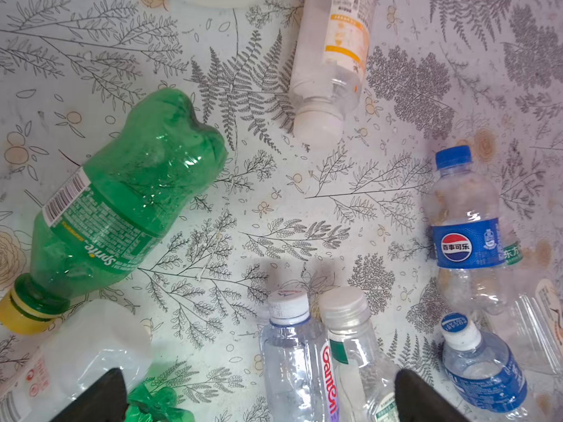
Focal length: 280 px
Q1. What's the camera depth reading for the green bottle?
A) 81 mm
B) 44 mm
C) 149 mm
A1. C

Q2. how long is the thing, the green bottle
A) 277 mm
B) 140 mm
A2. B

